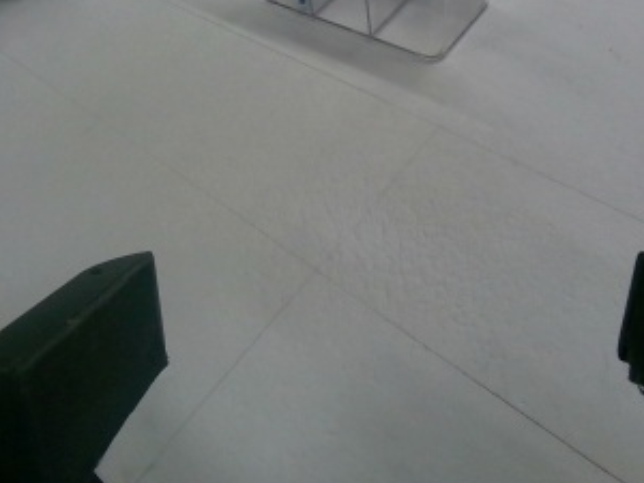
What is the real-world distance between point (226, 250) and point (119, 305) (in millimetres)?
131

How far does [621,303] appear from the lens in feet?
0.546

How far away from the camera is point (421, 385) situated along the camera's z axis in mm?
166

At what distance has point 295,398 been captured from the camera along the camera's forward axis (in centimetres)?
17.2

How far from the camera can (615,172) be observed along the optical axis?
193 millimetres

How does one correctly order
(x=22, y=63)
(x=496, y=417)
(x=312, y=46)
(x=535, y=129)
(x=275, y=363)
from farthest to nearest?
(x=22, y=63), (x=312, y=46), (x=535, y=129), (x=275, y=363), (x=496, y=417)

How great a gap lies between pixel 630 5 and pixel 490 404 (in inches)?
8.90

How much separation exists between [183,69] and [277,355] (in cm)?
18.2

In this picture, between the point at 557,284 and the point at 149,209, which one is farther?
the point at 149,209

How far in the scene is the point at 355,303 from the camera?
18.6 centimetres

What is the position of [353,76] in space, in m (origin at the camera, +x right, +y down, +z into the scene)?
(0.017, -0.088, 0.248)

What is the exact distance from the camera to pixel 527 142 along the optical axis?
0.208 metres

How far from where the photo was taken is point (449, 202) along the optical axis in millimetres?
200

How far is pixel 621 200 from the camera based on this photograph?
0.186 metres

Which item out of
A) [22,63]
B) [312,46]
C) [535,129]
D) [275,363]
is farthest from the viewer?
[22,63]

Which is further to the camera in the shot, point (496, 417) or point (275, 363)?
point (275, 363)

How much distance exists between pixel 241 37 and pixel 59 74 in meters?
0.115

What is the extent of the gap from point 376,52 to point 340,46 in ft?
0.072

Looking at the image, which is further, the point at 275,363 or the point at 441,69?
the point at 441,69

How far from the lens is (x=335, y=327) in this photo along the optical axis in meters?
0.183

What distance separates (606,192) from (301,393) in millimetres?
150

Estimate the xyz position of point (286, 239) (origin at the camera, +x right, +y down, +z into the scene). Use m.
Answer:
(-0.015, -0.001, 0.206)

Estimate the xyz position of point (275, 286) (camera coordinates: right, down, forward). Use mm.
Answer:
(-19, 19, 196)
